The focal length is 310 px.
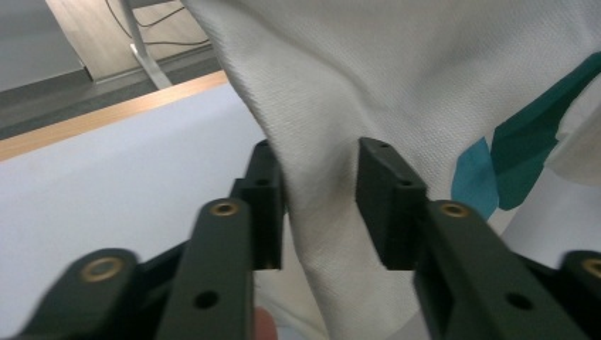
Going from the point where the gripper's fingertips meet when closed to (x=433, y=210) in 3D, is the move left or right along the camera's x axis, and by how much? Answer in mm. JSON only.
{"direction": "right", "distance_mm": 28}

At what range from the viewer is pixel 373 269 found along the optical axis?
139mm

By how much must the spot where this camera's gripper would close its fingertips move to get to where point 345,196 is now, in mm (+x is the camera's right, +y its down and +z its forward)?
(13, 15, 18)

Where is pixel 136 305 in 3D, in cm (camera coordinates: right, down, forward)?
(-3.0, 2.5, 5.6)

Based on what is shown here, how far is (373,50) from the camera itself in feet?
0.40

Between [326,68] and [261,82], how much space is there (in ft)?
0.10

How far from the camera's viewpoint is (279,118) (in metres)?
0.10

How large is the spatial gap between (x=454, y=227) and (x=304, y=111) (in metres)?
0.06

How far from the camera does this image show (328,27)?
4.31 inches

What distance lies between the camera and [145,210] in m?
0.29

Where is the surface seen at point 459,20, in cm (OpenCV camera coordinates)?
(6.4, -6.1, 12.4)

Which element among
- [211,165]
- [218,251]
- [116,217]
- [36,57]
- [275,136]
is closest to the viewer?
[218,251]

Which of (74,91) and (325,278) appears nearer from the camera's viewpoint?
(325,278)

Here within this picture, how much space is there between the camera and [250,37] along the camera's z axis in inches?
3.87

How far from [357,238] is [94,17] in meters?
2.40

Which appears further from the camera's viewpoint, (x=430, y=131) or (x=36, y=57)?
(x=36, y=57)

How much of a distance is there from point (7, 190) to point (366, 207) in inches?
14.00

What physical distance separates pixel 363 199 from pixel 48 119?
1.61m

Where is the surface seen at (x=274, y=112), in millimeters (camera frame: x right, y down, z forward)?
(-9, -19, 100)

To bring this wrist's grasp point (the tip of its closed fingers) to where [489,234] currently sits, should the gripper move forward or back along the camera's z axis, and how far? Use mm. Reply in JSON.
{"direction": "back", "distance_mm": 40}

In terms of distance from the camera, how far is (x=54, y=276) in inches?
9.46

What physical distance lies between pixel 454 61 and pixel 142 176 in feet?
0.97

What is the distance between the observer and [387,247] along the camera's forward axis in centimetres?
8.7

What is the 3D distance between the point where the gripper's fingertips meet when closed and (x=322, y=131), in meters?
0.01

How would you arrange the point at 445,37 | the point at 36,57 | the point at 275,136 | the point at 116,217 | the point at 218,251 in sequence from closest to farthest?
the point at 218,251, the point at 275,136, the point at 445,37, the point at 116,217, the point at 36,57

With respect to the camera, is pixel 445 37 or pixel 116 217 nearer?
pixel 445 37

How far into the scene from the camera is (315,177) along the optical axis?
10.8 centimetres
